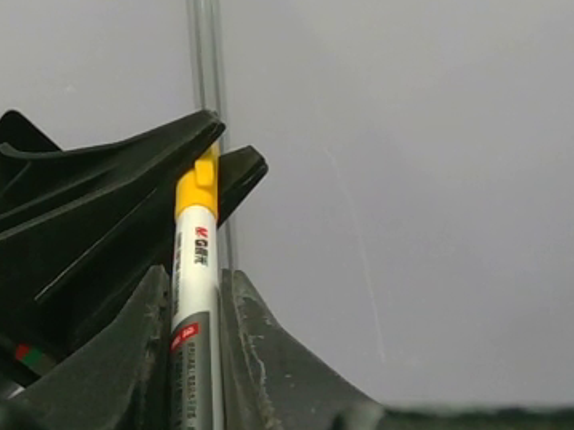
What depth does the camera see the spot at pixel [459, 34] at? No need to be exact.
About 73cm
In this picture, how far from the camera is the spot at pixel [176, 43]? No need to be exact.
About 87cm
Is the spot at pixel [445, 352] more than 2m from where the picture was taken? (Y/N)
N
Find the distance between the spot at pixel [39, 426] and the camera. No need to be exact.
About 4cm
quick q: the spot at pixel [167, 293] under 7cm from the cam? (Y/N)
N
